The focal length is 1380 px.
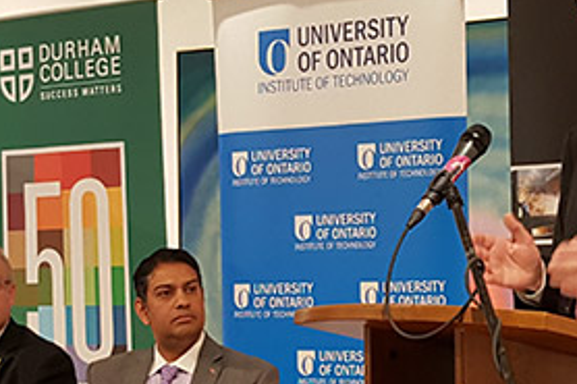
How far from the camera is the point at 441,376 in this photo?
7.60 feet

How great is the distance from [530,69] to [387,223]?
732 mm

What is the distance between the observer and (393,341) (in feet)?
7.37

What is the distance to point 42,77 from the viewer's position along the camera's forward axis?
576 cm

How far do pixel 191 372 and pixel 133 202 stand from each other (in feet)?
4.53

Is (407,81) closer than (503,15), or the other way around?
(407,81)

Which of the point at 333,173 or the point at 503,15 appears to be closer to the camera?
the point at 333,173

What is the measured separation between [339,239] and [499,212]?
103cm

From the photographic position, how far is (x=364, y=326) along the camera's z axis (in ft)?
7.29

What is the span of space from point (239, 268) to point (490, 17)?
170 centimetres

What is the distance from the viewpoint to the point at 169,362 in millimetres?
4354

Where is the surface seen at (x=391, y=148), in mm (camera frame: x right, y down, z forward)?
(366, -155, 4924)

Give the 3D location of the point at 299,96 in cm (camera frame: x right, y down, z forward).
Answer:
(4, -35, 510)

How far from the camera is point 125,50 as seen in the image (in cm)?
555

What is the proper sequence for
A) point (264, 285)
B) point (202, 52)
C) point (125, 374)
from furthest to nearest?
point (202, 52), point (264, 285), point (125, 374)

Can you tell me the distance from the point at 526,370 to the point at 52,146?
394cm

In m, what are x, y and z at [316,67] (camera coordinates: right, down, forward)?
(0.10, -0.45, 5.07)

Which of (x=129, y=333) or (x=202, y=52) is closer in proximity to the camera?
(x=129, y=333)

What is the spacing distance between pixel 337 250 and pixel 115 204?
3.46 ft

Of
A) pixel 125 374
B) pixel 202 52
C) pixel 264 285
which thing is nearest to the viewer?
pixel 125 374

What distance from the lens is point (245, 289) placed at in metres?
5.22

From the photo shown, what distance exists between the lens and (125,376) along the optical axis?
4.36 meters

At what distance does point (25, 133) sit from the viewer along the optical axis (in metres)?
5.79
